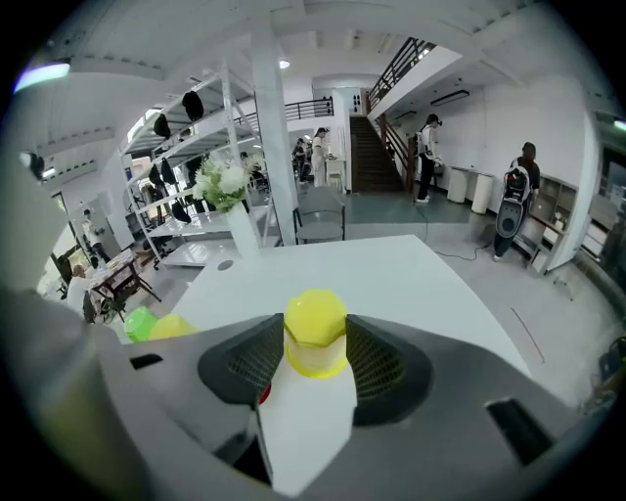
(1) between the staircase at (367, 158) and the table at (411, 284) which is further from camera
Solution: staircase
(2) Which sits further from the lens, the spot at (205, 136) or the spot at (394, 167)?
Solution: spot at (394, 167)
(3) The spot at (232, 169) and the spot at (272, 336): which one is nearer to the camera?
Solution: spot at (272, 336)
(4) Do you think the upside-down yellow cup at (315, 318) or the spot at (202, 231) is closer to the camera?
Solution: upside-down yellow cup at (315, 318)
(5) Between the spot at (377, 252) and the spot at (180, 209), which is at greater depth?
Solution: spot at (180, 209)
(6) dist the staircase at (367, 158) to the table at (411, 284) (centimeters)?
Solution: 407.6
